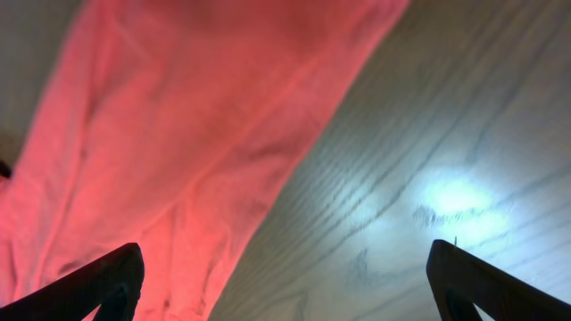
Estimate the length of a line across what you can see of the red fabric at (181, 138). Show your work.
True span ≈ 19.8 cm
Edge pixels: (59, 61), (275, 198)
Apparent span = √((275 − 59)² + (198 − 61)²) = 256 px
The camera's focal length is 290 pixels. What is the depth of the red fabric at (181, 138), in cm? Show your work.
Distance = focal length × true span / apparent span = 290 × 19.8 / 256 = 22.4 cm
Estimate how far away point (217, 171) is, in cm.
23.0
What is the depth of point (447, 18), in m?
0.158
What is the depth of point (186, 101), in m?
0.212
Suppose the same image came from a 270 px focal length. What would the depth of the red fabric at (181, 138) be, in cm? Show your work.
Distance = focal length × true span / apparent span = 270 × 19.8 / 256 = 20.9 cm
